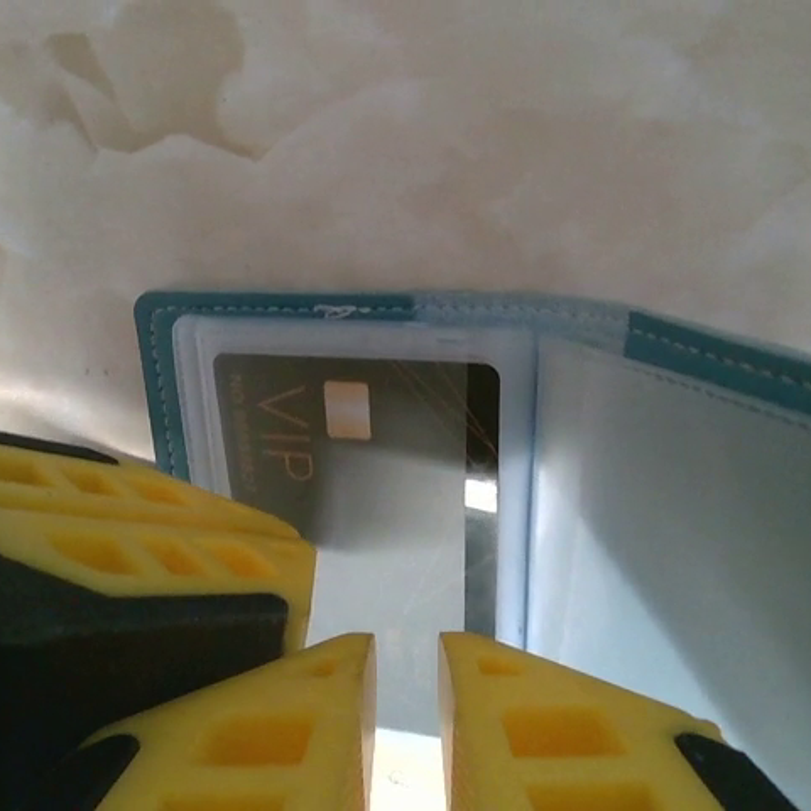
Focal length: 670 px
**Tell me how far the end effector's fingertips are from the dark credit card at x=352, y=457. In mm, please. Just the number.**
44

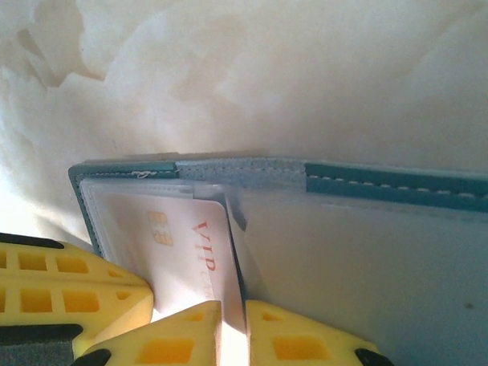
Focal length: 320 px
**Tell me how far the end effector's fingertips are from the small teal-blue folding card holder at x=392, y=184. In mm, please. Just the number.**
57

